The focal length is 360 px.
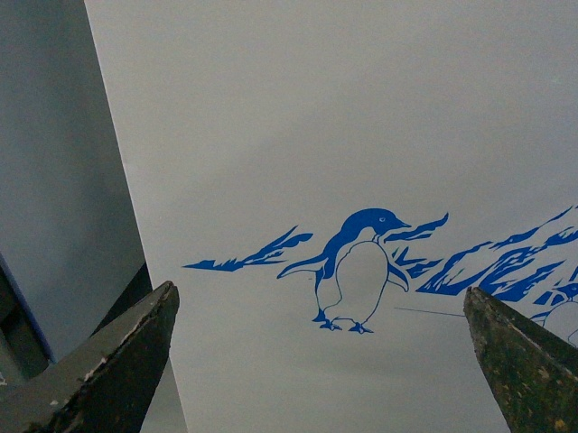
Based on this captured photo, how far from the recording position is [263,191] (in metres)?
0.256

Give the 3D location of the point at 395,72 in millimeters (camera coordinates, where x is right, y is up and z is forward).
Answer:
(62, 87, 209)

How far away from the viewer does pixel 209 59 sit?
0.215 m

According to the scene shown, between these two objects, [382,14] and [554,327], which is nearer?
[382,14]

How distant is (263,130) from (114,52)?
102 mm

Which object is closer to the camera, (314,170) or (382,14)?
(382,14)

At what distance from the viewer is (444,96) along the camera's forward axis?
0.213 meters

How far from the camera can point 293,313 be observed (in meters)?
0.315

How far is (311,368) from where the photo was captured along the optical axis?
35.0 centimetres

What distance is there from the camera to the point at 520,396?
0.079 m

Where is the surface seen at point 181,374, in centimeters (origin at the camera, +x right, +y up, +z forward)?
(-11.5, -16.5, 38.5)

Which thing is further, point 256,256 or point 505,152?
point 256,256

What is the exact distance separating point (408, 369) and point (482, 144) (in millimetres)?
216

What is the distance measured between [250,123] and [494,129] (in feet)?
0.499

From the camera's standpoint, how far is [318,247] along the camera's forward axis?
275 mm

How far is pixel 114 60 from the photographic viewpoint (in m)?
0.223

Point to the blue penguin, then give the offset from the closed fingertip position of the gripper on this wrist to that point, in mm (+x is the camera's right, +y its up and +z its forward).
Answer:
(354,271), offset (43, -17, 181)

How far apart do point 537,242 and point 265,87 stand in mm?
218
